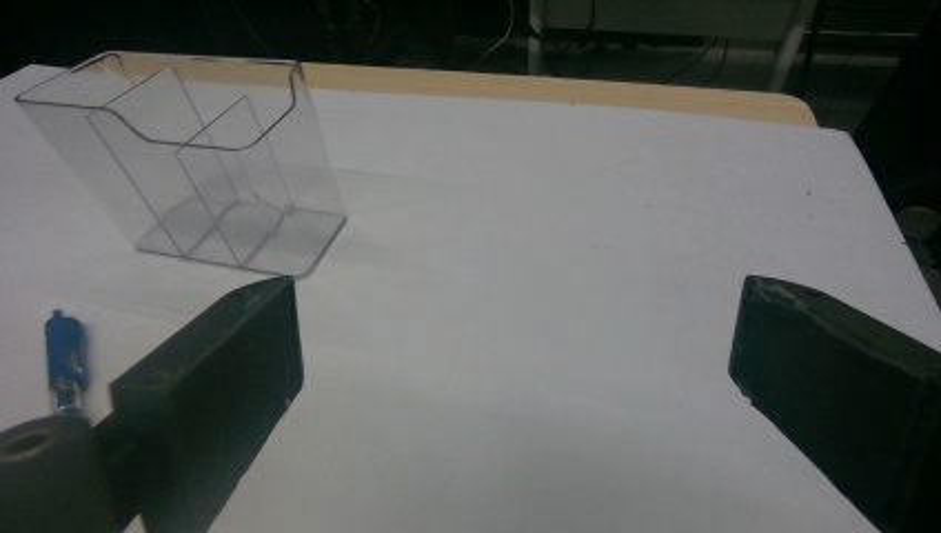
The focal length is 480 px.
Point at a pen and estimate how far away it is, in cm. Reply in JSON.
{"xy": [63, 354], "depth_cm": 24.0}
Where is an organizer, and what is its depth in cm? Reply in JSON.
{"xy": [207, 167], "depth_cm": 22.8}
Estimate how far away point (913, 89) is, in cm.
94.5
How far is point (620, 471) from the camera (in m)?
0.190
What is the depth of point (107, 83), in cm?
27.1
